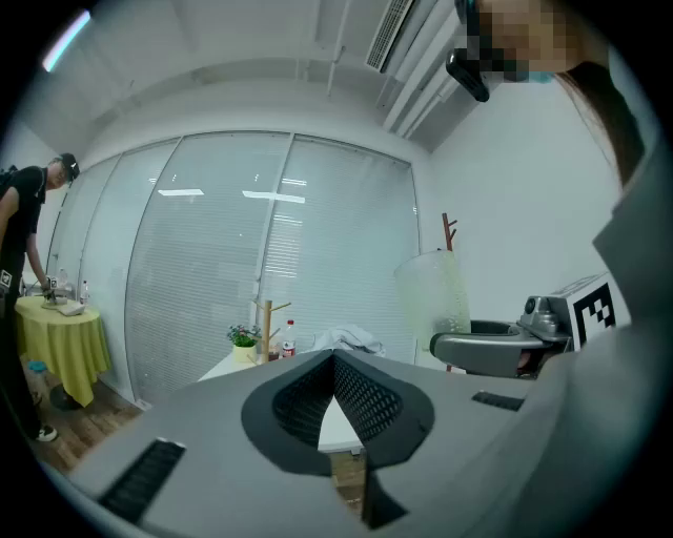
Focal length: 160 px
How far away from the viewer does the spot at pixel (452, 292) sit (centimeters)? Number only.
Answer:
13.7
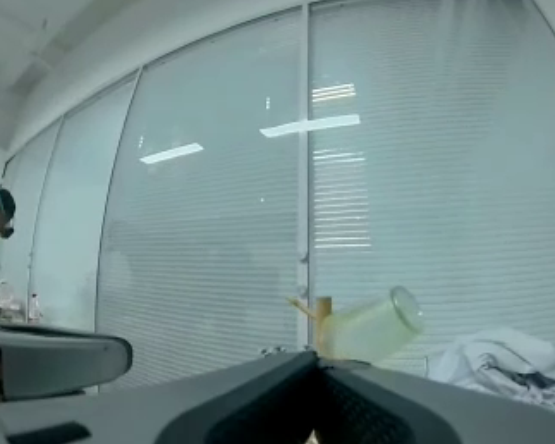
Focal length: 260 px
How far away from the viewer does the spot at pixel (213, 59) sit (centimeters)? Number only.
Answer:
116.9
